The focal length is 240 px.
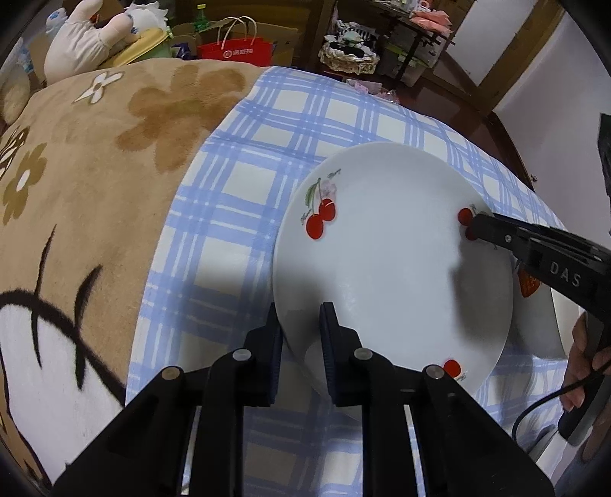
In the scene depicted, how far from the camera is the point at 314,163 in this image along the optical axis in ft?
0.543

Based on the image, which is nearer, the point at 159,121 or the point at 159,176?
the point at 159,176

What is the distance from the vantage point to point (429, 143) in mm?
199

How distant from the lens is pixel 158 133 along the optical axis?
6.30 inches

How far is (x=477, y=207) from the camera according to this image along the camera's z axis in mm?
153

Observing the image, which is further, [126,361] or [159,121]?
[159,121]

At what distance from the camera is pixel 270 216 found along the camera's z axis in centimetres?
14.3

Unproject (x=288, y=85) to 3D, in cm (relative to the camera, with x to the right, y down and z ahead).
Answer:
(-1.3, -16.6, 19.8)

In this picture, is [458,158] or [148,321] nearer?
[148,321]

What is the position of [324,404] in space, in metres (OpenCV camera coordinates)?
(0.013, 0.089, 0.113)

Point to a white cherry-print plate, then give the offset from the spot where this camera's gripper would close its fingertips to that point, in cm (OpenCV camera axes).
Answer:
(390, 264), offset (5.9, -2.4, 2.0)

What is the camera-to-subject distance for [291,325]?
10.9 centimetres

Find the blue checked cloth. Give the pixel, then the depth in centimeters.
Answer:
(245, 198), 14.2 centimeters

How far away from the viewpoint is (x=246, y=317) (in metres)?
0.122

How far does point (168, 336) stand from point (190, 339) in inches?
0.55

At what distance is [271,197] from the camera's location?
5.80 inches

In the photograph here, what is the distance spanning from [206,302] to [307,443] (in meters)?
0.103

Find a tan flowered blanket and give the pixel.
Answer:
(94, 184)

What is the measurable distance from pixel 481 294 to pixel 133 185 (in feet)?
0.931
